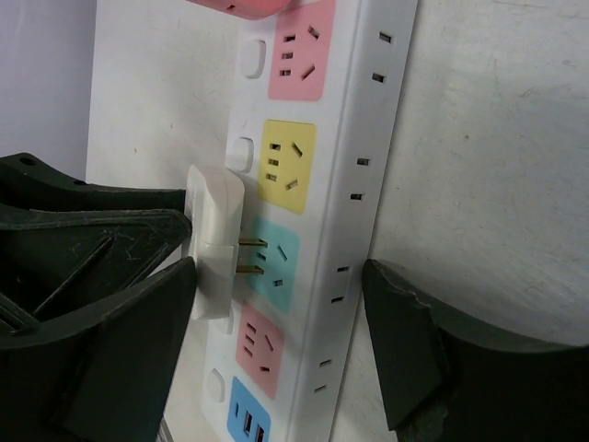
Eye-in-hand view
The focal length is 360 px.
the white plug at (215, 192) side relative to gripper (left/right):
Left
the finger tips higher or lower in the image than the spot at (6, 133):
Lower
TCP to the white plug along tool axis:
1.8cm
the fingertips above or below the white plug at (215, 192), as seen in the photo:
Below
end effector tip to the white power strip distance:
4.2cm
